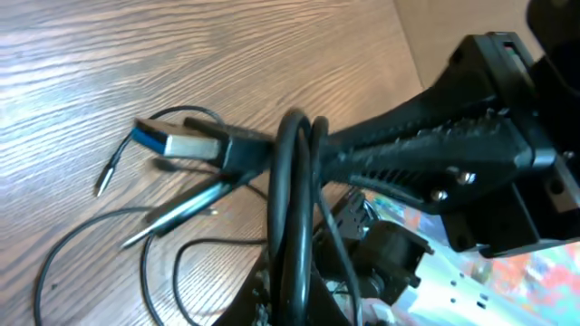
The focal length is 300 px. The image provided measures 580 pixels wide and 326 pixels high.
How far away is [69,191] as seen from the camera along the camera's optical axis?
27.0cm

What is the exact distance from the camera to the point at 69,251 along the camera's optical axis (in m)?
0.265

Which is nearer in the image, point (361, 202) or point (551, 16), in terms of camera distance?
point (551, 16)

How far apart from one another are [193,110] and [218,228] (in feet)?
0.486

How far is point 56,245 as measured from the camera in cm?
26.0

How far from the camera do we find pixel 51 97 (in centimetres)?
26.7

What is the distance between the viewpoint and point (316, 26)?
1.701ft

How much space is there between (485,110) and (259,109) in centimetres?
32.7

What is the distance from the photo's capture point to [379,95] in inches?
24.96

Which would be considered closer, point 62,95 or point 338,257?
point 62,95

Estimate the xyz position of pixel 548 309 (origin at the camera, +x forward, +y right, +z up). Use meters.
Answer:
(0.879, 0.776, -0.438)

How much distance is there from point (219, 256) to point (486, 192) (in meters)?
0.305

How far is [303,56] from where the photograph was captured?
489 mm

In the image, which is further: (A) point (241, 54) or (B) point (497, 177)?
(A) point (241, 54)

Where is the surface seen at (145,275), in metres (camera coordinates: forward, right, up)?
(0.305, -0.152, -0.117)

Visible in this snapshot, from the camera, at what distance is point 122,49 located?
31.0 centimetres

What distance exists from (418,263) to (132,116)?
34.7 centimetres

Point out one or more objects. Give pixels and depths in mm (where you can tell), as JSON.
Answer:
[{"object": "thin pin plug", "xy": [102, 181], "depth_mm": 287}, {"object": "USB plug", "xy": [177, 145]}]
